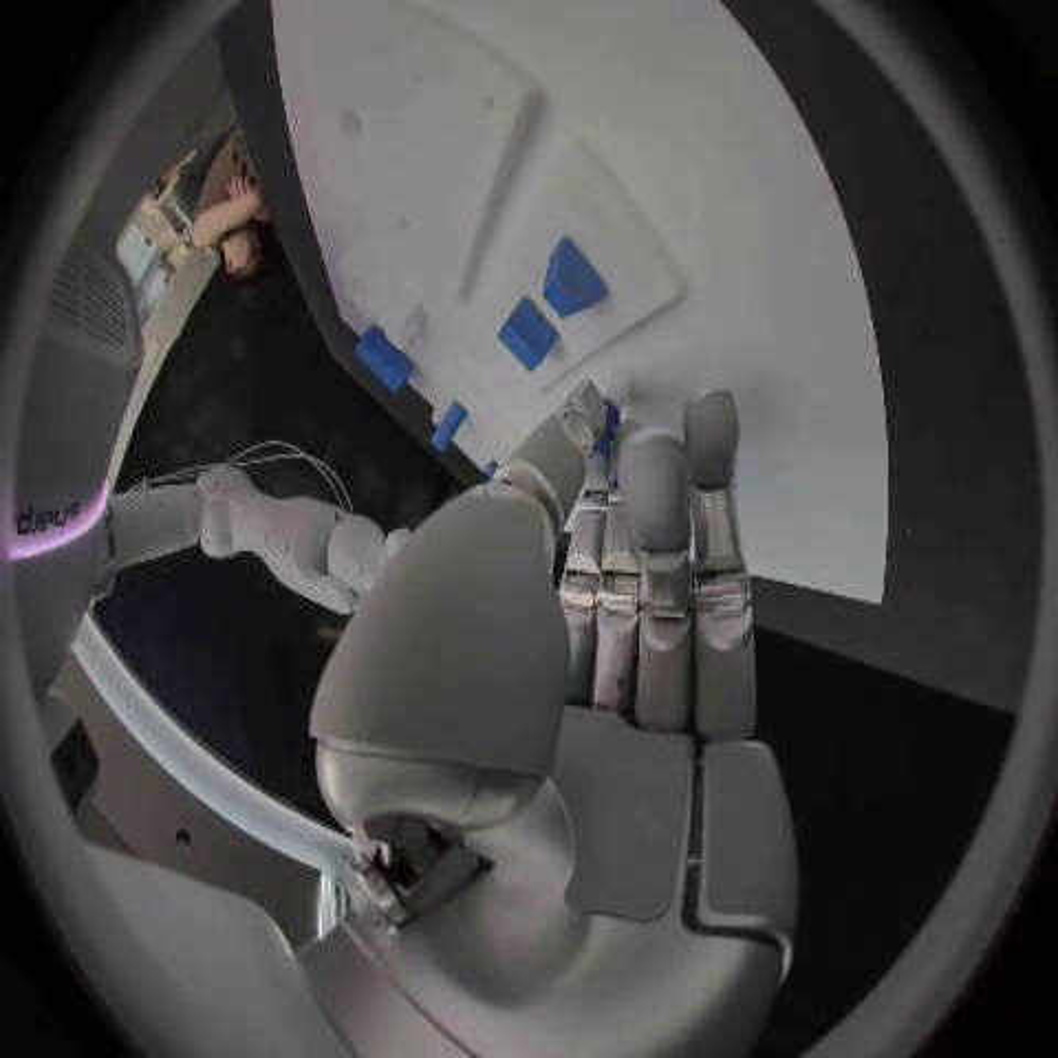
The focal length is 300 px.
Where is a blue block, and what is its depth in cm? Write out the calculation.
Pixel: (571, 285)
Edge pixels: (551, 258), (587, 306)
Span in pixels = √((587 - 551)² + (306 - 258)²) = 60 px
Actual span ≈ 1.8 cm
Depth = focal length · actual span / span in pixels = 300 · 1.8 / 60 = 9.0 cm
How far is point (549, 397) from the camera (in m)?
0.18
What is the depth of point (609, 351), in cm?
12.0
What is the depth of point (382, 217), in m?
0.12
